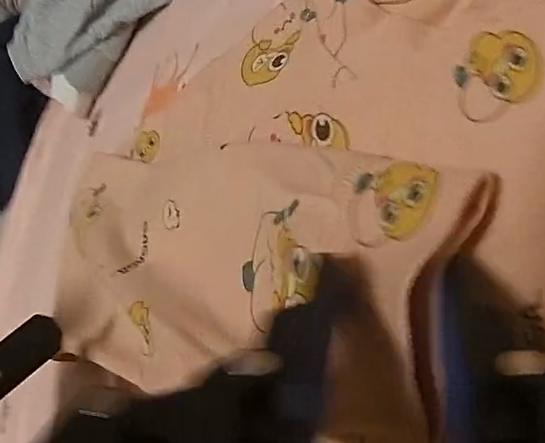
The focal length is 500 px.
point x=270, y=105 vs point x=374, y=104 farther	Point x=270, y=105
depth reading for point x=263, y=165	17.2 cm
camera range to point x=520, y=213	10.0 cm
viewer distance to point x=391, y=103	13.8 cm
